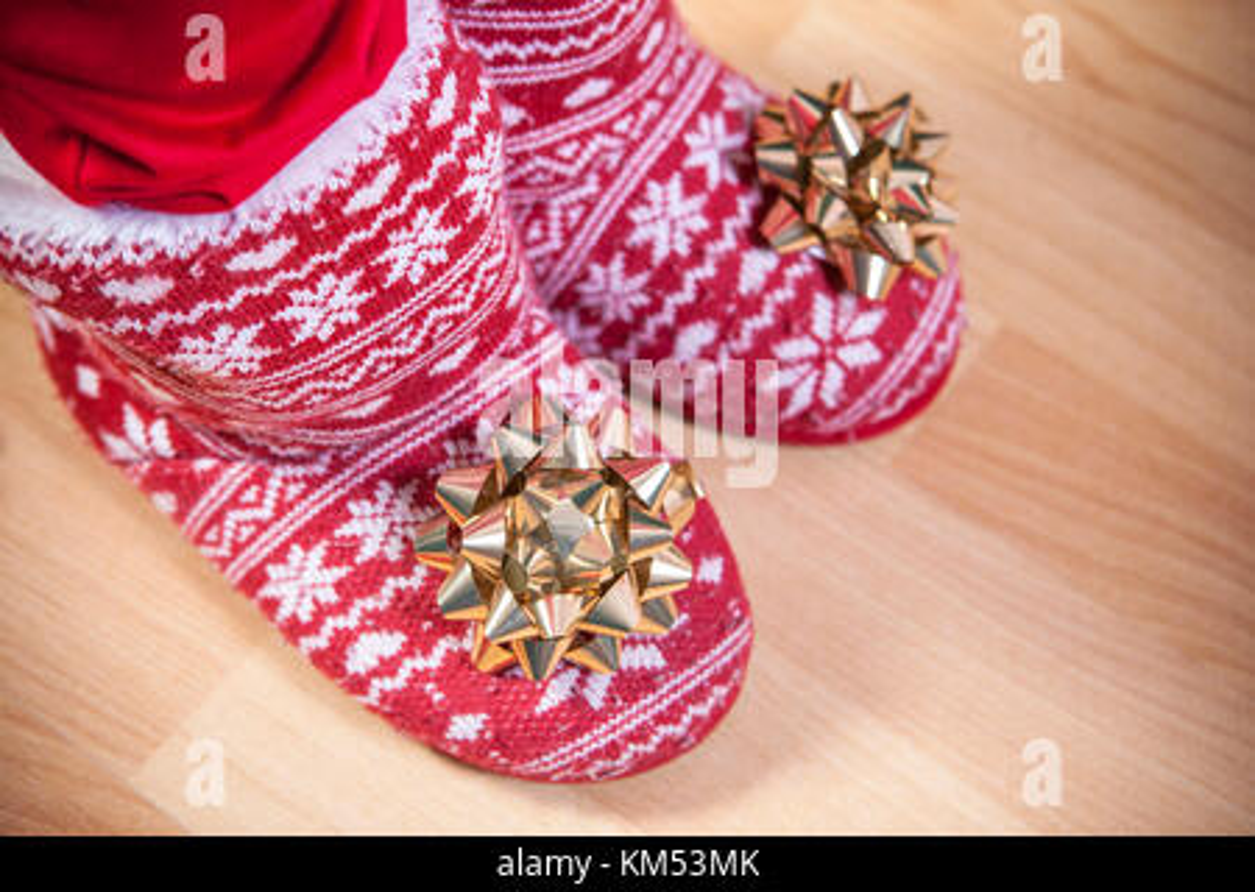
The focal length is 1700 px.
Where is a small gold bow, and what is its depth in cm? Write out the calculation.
Pixel: (561, 542)
Endpoints: (472, 659), (640, 458)
Apparent span = sqrt((640 - 472)**2 + (659 - 458)**2) = 262 px
Physical span ~ 5.8 cm
Distance = focal length * physical span / apparent span = 1700 * 5.8 / 262 = 37.6 cm
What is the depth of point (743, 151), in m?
0.442
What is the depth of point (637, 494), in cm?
38.0
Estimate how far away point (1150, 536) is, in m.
0.482
